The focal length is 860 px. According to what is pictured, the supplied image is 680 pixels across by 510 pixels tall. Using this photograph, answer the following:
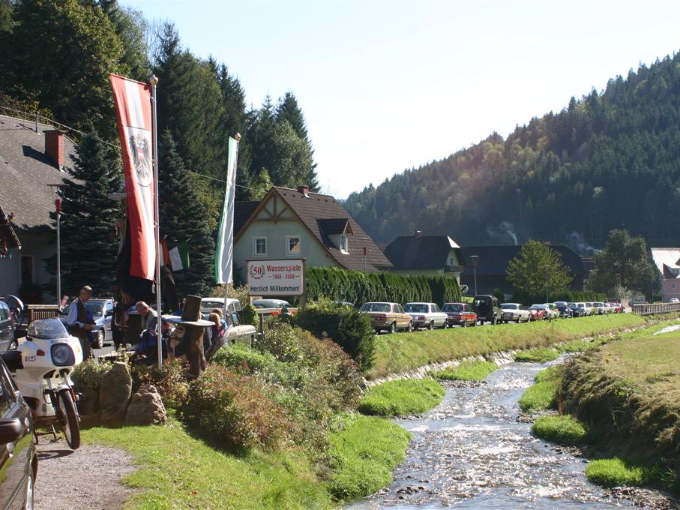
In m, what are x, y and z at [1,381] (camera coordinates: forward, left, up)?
(7.03, 2.77, -1.03)

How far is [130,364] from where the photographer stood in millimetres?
13713

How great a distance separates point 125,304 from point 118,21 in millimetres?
54526

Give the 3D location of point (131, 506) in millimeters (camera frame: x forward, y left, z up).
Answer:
(8586, 2084, -2515)

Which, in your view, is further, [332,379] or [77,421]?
[332,379]

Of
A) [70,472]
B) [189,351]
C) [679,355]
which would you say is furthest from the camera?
[679,355]

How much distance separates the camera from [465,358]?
4071cm

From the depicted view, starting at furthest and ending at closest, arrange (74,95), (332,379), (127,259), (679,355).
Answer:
1. (74,95)
2. (679,355)
3. (332,379)
4. (127,259)

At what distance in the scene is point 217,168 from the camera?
67463 mm

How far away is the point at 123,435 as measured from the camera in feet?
38.0

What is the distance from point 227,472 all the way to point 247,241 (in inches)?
1934

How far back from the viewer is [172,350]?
578 inches

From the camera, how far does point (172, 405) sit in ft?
44.1

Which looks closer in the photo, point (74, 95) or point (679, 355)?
point (679, 355)

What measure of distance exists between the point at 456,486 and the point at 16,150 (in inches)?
1426

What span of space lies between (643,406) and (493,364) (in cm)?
2423

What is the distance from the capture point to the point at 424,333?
4017cm

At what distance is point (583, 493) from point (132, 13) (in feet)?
236

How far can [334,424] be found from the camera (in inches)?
782

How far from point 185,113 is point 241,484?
181 ft

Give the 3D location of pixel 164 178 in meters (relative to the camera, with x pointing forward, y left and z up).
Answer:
(46.71, 9.54, 4.18)

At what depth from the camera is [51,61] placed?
2143 inches

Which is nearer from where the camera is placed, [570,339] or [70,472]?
[70,472]
